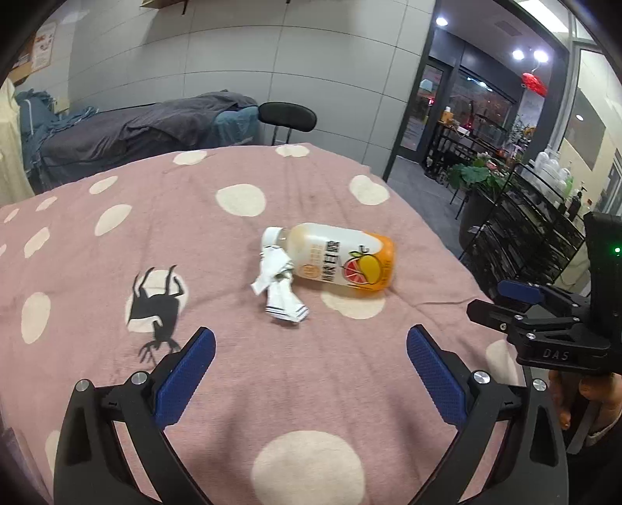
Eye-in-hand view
How far is the spot at 468,151 located from the spot at 501,229 (millimeters)? Roughly is fine.
3350 mm.
What's the distance to the spot at 310,164 from the camera position (millimeters)? Roughly is fine.
394 mm.
Is it the case that the spot at 501,229 is closer to the camera than the spot at 428,343?
No.
Range to the spot at 335,334 (millimeters)? Roughly is fine.
200 mm.
Is it the case that the spot at 187,281 is closer to the camera than the spot at 468,151?
Yes.
